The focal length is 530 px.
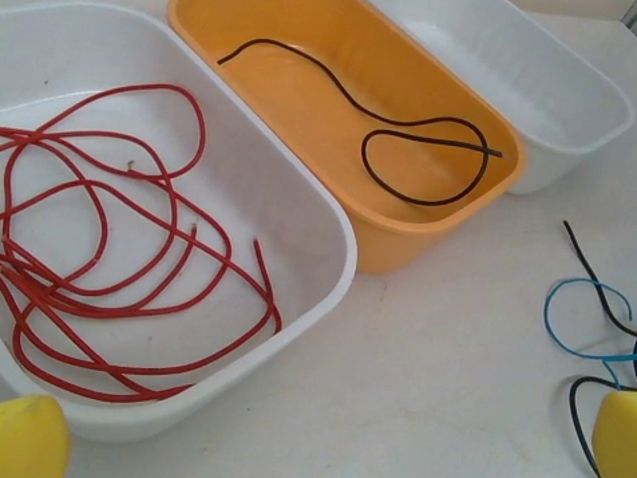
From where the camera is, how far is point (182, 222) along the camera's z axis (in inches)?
12.23

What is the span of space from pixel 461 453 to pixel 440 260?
0.412ft

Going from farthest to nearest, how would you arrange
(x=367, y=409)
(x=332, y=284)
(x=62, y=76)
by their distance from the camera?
1. (x=62, y=76)
2. (x=367, y=409)
3. (x=332, y=284)

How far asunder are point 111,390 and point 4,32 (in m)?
0.209

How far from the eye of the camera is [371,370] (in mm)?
292

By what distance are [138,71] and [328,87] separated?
0.516ft

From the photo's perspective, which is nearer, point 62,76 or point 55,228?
point 55,228

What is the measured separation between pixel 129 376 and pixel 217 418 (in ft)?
0.151

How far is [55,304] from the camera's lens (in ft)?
0.840

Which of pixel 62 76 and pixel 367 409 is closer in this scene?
pixel 367 409

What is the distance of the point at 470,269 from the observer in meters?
0.358

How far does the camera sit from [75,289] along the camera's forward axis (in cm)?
26.0

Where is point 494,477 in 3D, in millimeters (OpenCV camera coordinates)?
(92, 124, 275)

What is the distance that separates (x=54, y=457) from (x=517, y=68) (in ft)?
1.698

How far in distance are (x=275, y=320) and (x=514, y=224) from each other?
0.697ft

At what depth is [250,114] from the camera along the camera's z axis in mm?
291

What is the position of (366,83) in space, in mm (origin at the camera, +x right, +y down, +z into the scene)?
(39, -127, 429)

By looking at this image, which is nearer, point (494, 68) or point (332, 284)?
point (332, 284)

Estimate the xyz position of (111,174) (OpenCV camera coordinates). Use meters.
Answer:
(-0.125, -0.039, 0.316)

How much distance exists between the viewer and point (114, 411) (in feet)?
0.593

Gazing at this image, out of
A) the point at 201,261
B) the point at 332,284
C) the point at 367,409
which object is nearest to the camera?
the point at 332,284

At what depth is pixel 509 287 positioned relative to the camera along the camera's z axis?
360 millimetres

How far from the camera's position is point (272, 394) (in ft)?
0.877
